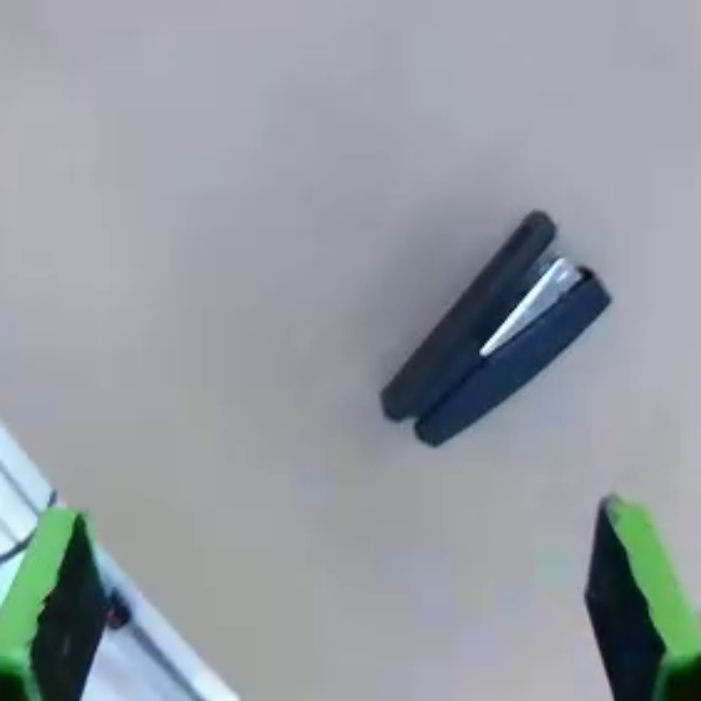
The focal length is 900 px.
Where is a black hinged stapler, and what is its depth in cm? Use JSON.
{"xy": [530, 302], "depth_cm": 41.3}
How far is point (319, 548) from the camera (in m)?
0.45
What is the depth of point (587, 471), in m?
0.44
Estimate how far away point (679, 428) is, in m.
0.44
